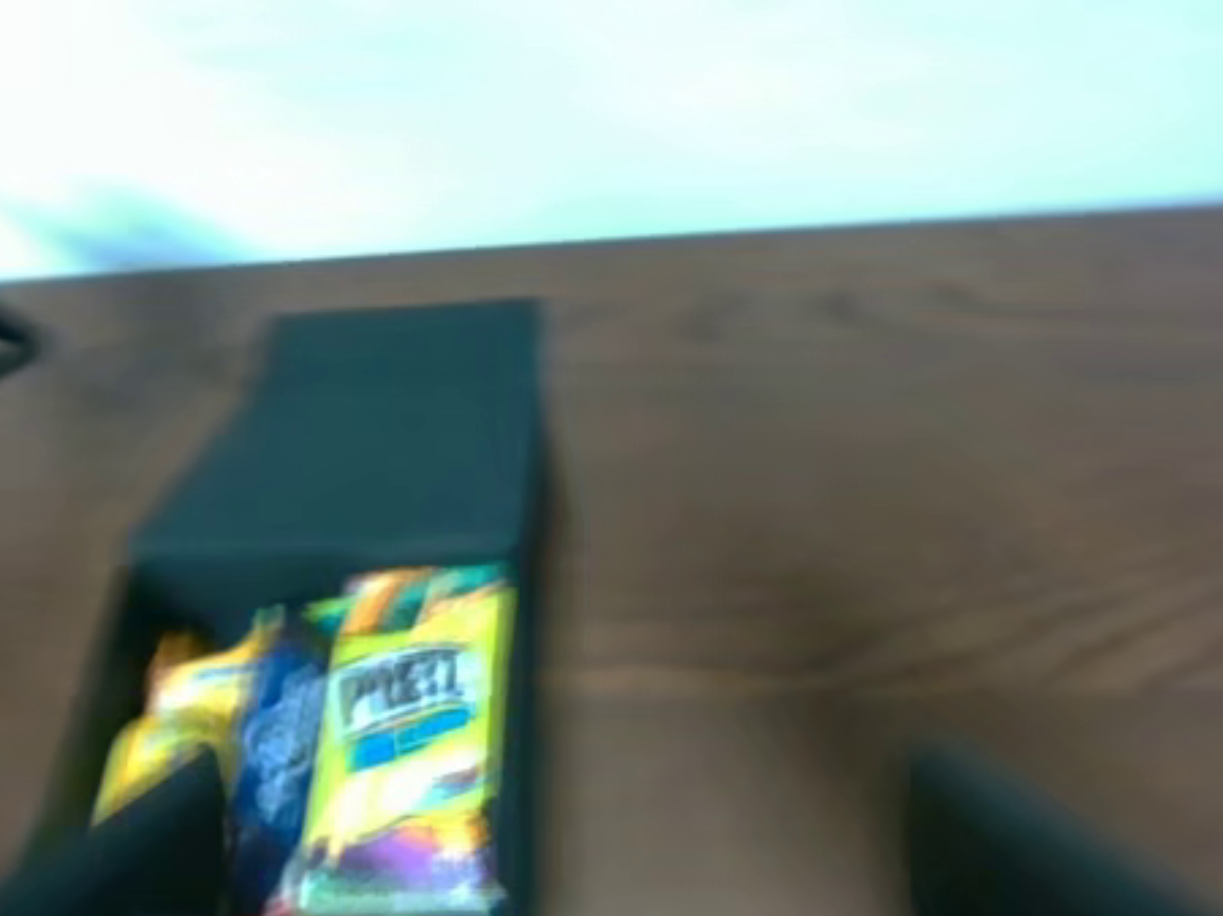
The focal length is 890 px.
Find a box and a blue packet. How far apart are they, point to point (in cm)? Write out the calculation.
Box: pixel (373, 466), depth ≈ 48.3 cm
Blue packet: pixel (281, 718), depth ≈ 39.7 cm
Offset across the image ≈ 11.8 cm
Depth offset = 48.3 - 39.7 = 8.6 cm
Total distance = √(offset across the image² + depth offset²) = √(11.8² + 8.6²) = 14.6 cm
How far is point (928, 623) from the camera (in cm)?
45.5
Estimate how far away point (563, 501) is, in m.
0.517
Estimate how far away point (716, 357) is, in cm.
57.0
